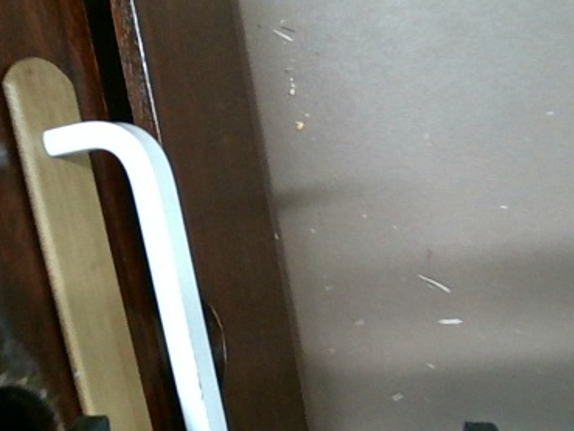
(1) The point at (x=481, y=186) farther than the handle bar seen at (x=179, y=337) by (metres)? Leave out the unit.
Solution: 0.119
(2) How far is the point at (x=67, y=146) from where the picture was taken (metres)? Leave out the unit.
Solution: 0.165
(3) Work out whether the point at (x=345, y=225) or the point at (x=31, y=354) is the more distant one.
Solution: point at (x=345, y=225)
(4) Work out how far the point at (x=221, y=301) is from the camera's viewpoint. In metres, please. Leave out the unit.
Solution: 0.236
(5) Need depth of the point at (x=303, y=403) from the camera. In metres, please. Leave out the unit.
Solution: 0.315
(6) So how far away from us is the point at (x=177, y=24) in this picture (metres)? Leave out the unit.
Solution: 0.237
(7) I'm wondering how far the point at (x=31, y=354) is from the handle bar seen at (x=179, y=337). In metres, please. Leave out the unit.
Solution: 0.039
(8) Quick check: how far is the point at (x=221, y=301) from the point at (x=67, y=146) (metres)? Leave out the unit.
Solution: 0.096
